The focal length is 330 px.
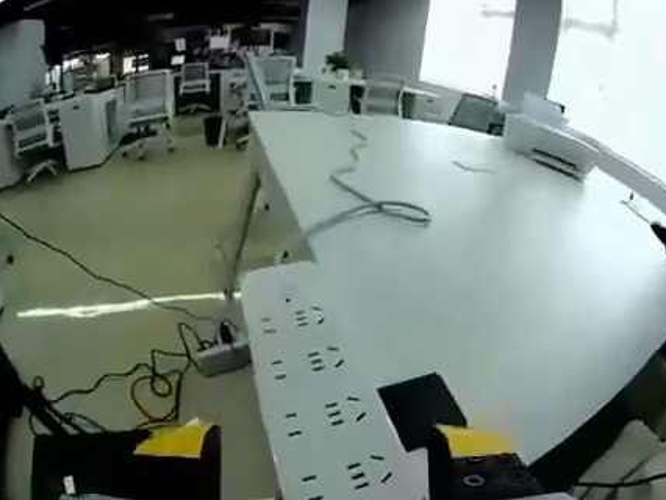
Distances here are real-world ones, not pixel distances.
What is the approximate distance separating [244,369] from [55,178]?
3116 mm

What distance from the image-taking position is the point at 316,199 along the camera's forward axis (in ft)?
1.527

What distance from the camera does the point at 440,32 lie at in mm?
3759

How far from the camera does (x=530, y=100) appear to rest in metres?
1.272

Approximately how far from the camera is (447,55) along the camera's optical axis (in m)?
3.759

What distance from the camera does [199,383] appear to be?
962mm

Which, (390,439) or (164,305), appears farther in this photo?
(164,305)

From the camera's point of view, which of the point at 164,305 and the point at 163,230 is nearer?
the point at 164,305

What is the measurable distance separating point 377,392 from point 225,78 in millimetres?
4233

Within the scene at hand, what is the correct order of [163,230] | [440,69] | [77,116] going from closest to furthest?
[163,230]
[77,116]
[440,69]

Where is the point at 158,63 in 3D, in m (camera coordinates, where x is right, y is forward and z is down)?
(-2.103, 3.170, -2.372)

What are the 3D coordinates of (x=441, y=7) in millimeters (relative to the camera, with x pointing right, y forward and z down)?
(1582, 3572, -3519)

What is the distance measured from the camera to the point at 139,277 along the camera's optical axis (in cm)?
137.5

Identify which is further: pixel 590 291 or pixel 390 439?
pixel 590 291

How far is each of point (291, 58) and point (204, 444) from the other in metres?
3.273

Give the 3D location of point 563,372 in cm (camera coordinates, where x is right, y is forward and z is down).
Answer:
(21.5, 23.2, 10.7)

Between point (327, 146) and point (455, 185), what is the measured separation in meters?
0.298

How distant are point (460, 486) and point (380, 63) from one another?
629.0 cm

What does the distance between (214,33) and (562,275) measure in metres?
6.054

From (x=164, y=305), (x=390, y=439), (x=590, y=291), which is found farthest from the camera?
(x=164, y=305)

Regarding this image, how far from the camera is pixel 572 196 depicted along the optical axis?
803 millimetres

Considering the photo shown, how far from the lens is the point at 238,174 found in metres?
2.614

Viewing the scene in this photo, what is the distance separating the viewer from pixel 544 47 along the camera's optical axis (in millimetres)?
2311
